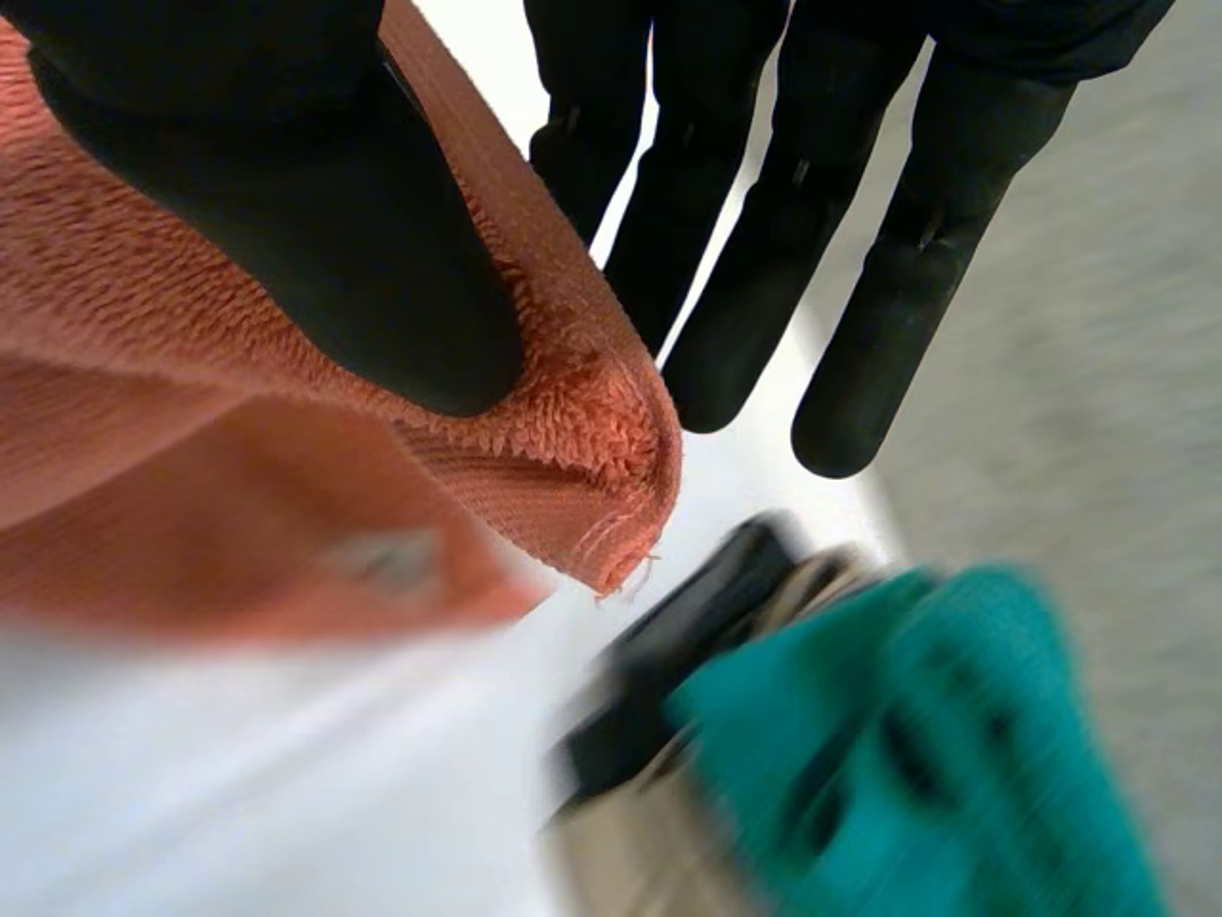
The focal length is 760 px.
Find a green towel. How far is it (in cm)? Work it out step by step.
Location: (898, 759)
Edges: (740, 854), (1087, 724)
Apparent span = sqrt((1087 - 740)**2 + (854 - 724)**2) = 371 px
Physical span ~ 11.0 cm
Depth = focal length * physical span / apparent span = 760 * 11.0 / 371 = 22.5 cm
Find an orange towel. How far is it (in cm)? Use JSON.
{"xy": [197, 469], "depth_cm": 24.2}
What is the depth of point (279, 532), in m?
0.26
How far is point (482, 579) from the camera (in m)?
0.32
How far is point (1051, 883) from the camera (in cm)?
20.7
